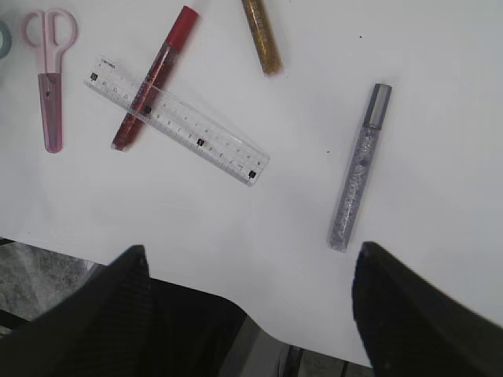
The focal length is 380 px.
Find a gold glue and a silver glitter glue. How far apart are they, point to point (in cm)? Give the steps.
Gold glue: pixel (261, 33), depth ≈ 29.0 cm
Silver glitter glue: pixel (359, 166), depth ≈ 28.8 cm
Offset in the image plane ≈ 12.4 cm
Depth offset = 29.0 − 28.8 = 0.2 cm
Distance = √(offset in the image plane² + depth offset²) = √(12.4² + 0.2²) = 12.4 cm
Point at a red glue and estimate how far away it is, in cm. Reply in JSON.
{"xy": [155, 77], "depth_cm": 31.0}
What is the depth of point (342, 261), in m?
0.309
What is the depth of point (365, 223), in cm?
30.2
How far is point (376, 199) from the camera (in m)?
0.299
